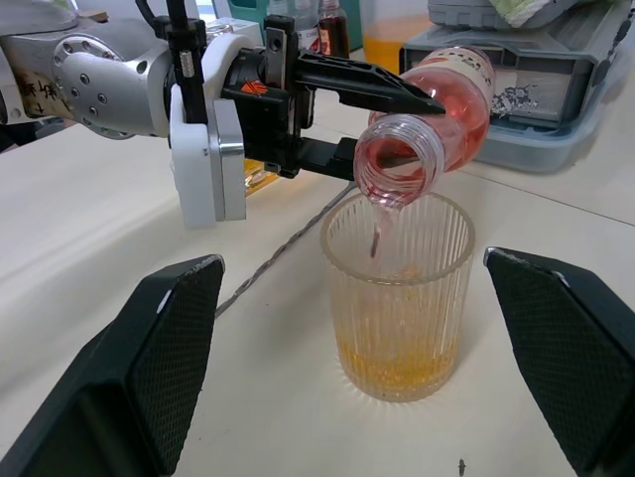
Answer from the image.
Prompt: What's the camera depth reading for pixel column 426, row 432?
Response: 195 mm.

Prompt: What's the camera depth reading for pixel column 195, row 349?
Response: 80 mm.

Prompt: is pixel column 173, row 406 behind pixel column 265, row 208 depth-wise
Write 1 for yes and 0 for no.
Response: 0

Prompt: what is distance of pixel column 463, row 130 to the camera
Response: 202 mm.

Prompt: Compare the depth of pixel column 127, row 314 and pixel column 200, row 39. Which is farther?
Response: Pixel column 200, row 39.

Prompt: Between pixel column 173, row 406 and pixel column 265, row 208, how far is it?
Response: 291 mm.

